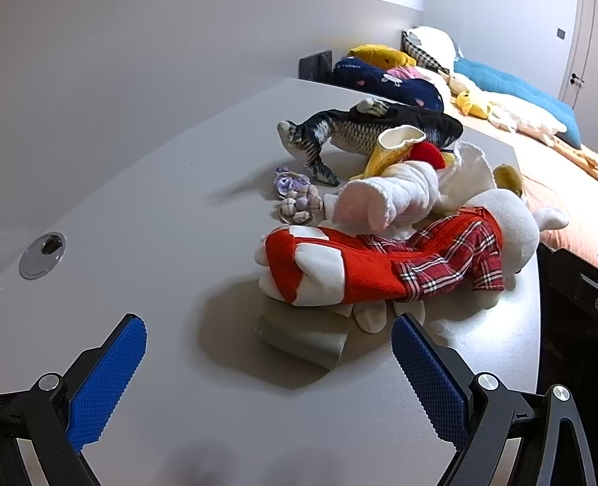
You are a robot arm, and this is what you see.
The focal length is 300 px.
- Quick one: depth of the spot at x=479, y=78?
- Approx. 145.5 cm
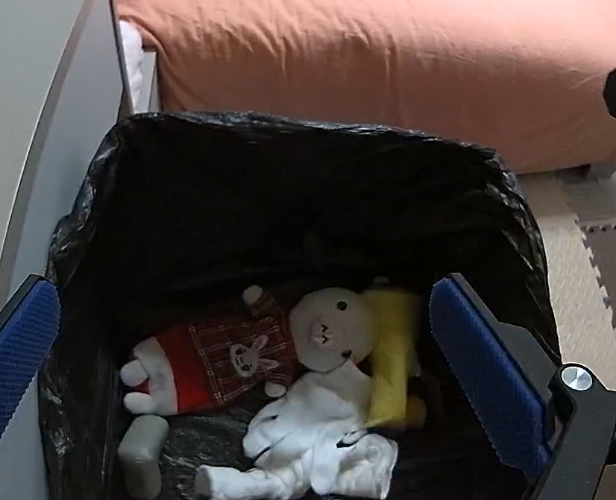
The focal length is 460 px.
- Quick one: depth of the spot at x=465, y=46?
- Approx. 85.2 cm
